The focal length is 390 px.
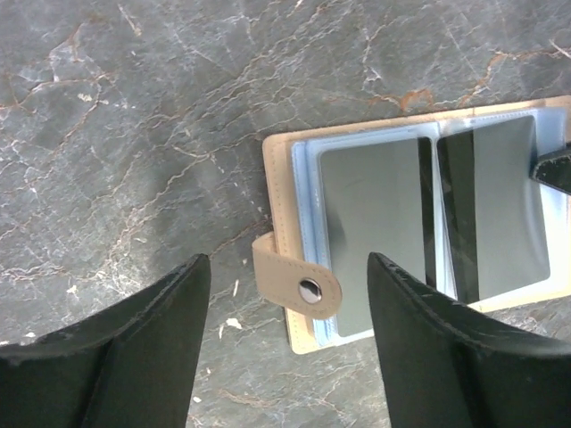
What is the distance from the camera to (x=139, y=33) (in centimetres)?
14.7

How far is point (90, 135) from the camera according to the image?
15.1cm

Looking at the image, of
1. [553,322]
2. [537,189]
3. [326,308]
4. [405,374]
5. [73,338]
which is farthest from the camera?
[553,322]

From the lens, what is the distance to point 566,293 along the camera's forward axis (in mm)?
215

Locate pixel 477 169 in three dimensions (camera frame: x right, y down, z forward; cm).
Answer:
(9.1, -2.1, 18.0)

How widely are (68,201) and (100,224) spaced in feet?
0.048

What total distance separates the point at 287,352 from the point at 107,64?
148 mm

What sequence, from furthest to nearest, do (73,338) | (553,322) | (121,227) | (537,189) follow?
(553,322) > (537,189) > (121,227) > (73,338)

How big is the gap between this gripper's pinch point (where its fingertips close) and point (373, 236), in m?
0.047

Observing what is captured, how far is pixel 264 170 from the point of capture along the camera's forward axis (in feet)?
0.548

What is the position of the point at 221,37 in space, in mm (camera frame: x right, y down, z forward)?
(-25, -70, 153)

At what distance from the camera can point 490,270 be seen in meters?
0.192

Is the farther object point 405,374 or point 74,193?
point 74,193

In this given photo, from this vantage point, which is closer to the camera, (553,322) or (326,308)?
(326,308)

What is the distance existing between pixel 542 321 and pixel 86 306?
9.38 inches

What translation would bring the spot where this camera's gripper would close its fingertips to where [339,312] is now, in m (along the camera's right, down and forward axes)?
(0.025, 0.028, 0.033)

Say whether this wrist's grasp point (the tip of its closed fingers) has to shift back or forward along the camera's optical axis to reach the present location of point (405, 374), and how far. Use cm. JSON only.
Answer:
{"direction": "back", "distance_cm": 5.0}

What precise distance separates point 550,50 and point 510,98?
1.19 inches

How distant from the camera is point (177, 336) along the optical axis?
10.6 centimetres

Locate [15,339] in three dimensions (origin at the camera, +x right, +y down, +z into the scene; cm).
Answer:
(-11.3, 5.2, 16.2)

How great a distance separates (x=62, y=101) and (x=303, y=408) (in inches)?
7.00

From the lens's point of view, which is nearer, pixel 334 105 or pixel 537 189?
pixel 334 105

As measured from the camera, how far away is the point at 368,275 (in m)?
0.141

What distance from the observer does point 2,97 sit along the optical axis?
0.469 feet

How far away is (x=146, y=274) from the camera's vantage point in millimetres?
167

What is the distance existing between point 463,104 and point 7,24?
188 mm

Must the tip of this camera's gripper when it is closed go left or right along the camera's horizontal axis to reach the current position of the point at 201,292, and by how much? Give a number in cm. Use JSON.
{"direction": "left", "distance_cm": 3.0}
